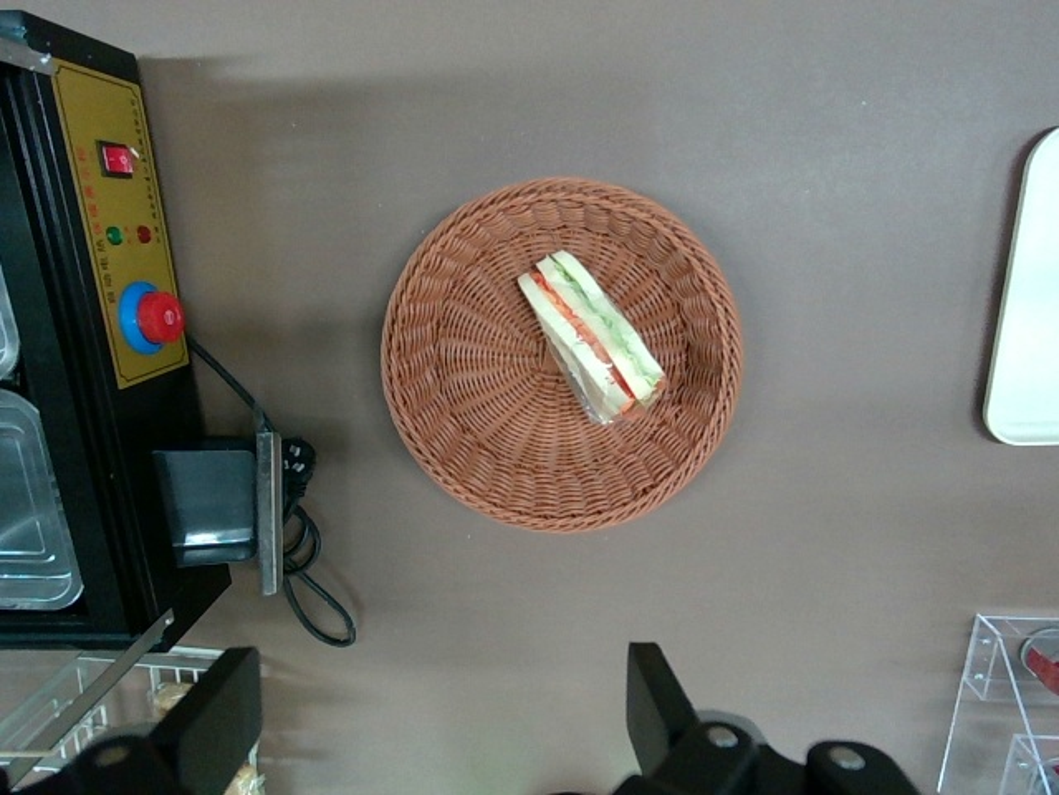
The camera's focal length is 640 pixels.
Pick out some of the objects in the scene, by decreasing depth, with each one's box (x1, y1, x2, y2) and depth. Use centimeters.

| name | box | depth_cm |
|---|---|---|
| clear acrylic box | [938, 614, 1059, 795] | 65.7 |
| brown wicker basket | [382, 179, 741, 532] | 57.5 |
| clear plastic container | [0, 389, 83, 610] | 52.6 |
| black machine | [0, 12, 230, 648] | 46.6 |
| wrapped sandwich | [518, 252, 665, 424] | 46.4 |
| clear plastic container | [0, 268, 18, 379] | 45.8 |

